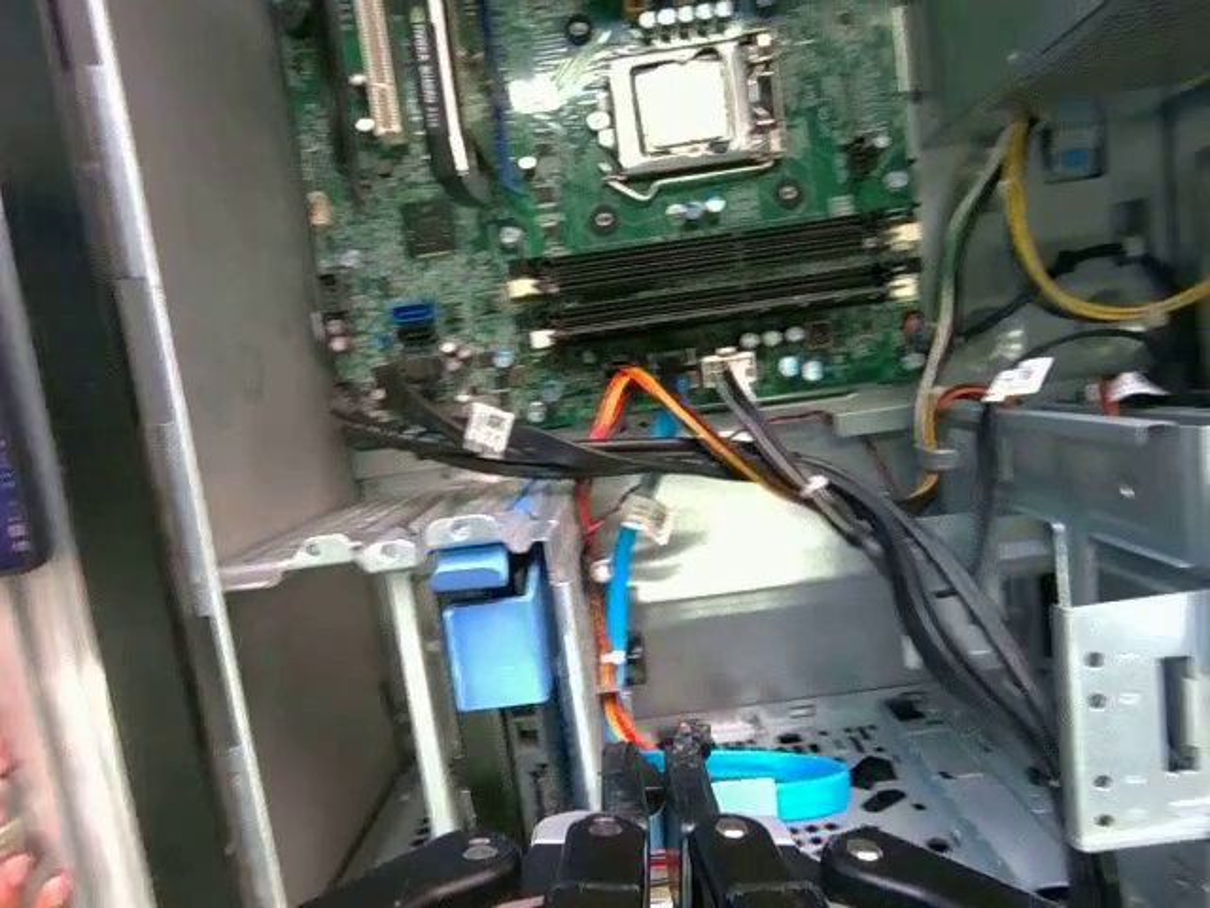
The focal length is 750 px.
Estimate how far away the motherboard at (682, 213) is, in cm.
30.1
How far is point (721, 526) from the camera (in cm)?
33.4
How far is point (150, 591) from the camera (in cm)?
16.2
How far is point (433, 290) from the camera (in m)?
0.307
